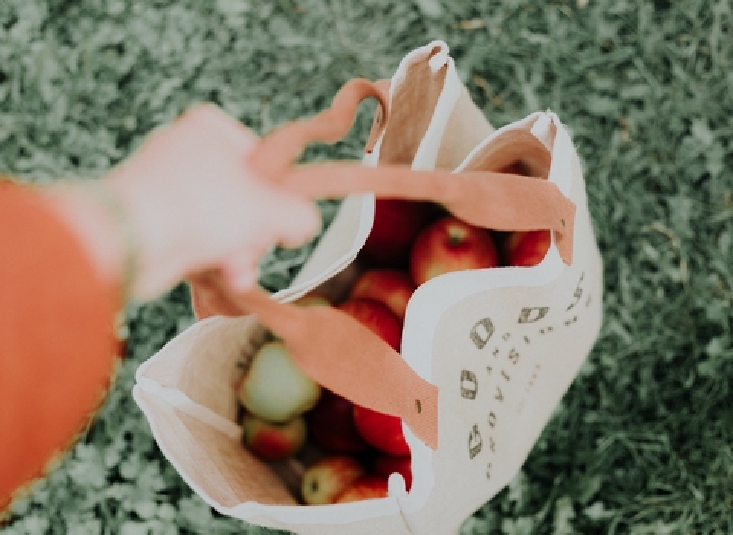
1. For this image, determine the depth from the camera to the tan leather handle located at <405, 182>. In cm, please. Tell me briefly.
Somewhere near 65.0 centimeters.
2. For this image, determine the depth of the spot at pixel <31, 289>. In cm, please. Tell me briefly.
Somewhere near 59.4 centimeters.
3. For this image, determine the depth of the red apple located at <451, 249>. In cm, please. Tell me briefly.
Somewhere near 91.5 centimeters.
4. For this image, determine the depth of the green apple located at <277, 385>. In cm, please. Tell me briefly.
Somewhere near 90.4 centimeters.
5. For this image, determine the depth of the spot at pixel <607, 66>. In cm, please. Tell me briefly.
Somewhere near 117.6 centimeters.
